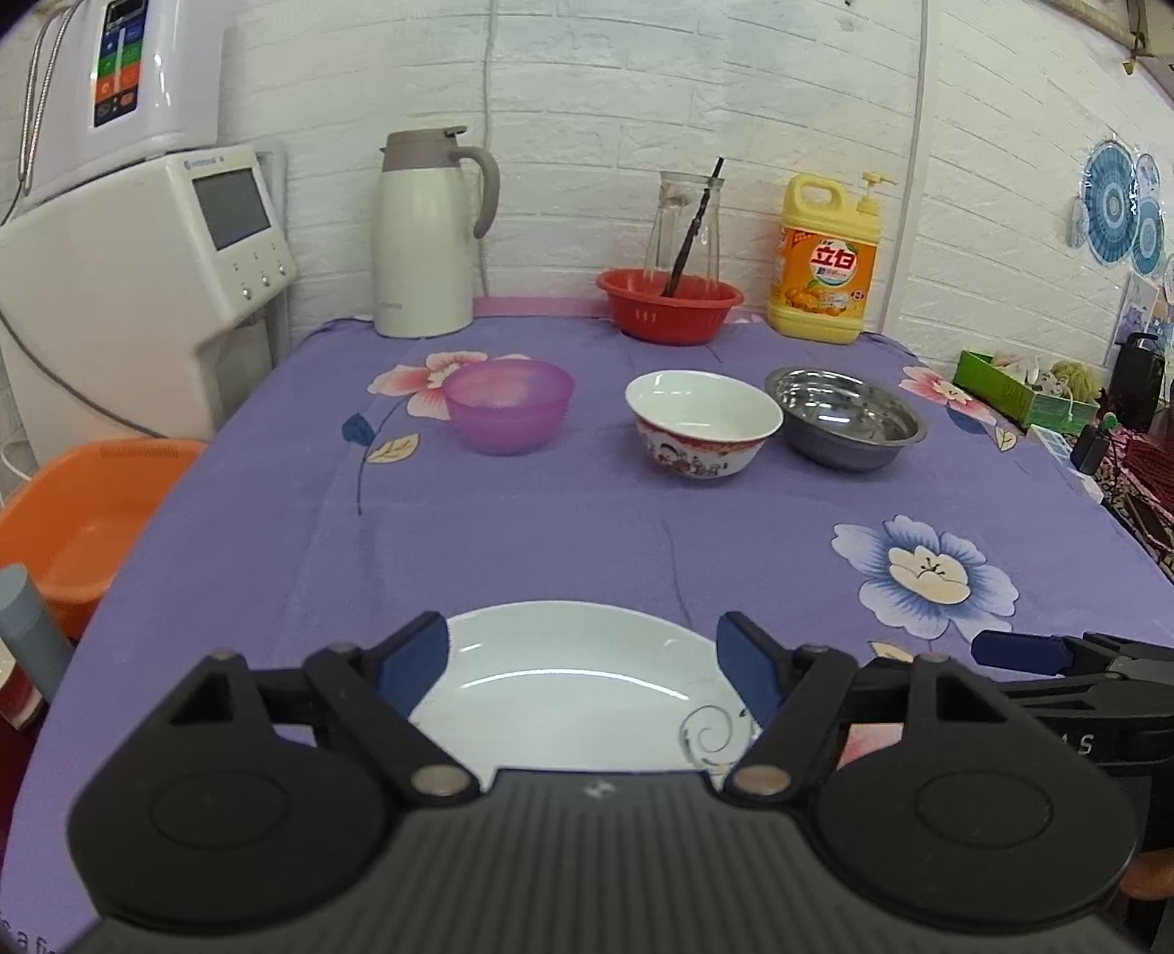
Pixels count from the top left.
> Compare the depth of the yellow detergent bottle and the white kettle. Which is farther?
yellow detergent bottle
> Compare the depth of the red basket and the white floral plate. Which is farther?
red basket
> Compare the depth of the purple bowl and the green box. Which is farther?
green box
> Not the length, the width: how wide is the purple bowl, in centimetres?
9.1
